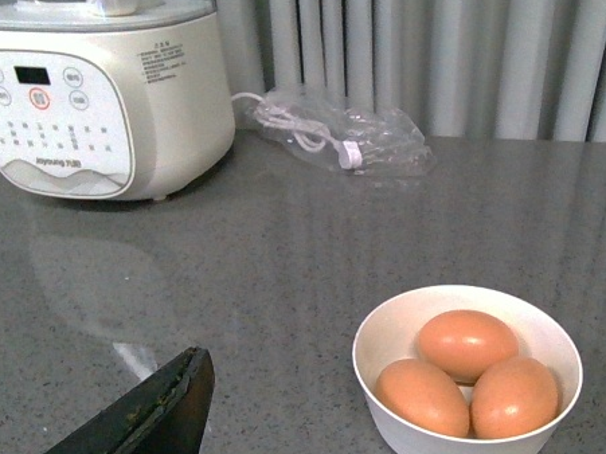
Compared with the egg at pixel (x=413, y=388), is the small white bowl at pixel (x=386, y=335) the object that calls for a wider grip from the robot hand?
yes
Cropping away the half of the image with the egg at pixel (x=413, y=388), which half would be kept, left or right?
left
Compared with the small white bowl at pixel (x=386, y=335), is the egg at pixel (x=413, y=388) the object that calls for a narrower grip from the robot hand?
yes
